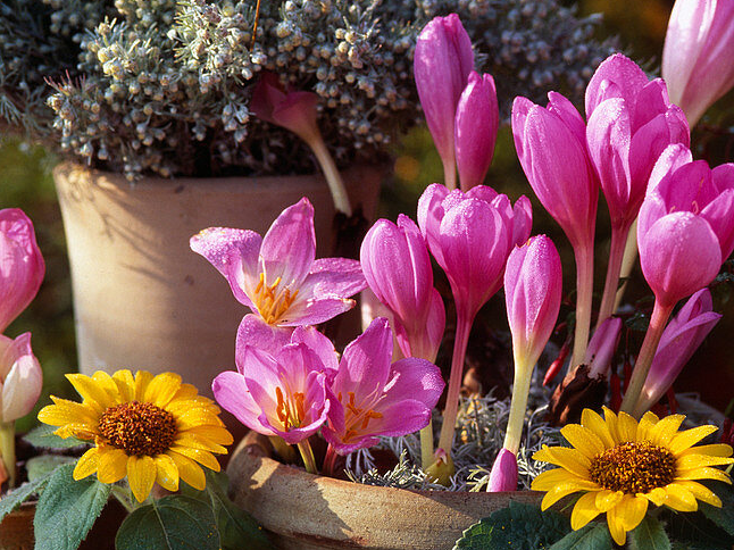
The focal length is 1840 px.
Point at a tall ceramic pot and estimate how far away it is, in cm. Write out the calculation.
Pixel: (161, 264)
Endpoints: (76, 309), (383, 167)
Size in the image = sqrt((383 - 76)^2 + (309 - 167)^2) = 338 px
Real size ≈ 18.8 cm
Distance = focal length * real size / size in the image = 1840 * 18.8 / 338 = 102.3 cm
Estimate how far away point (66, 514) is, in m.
0.86
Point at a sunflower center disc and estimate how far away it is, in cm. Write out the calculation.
Pixel: (633, 468)
Endpoints: (591, 471), (677, 465)
Size in the image = sqrt((677 - 591)^2 + (471 - 465)^2) = 86 px
Real size ≈ 3.8 cm
Distance = focal length * real size / size in the image = 1840 * 3.8 / 86 = 81.3 cm
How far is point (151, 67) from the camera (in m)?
0.95
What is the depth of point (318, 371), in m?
0.85
